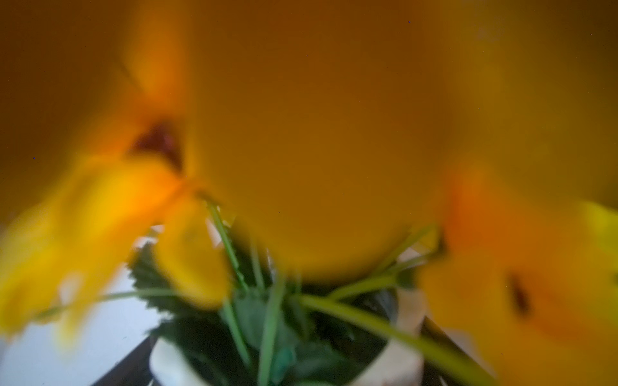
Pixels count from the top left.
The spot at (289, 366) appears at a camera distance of 6.3 cm.
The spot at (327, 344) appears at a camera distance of 7.1 cm.
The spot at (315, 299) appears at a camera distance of 5.8 cm.
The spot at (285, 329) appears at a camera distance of 7.5 cm.
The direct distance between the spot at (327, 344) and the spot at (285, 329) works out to 1.5 cm.
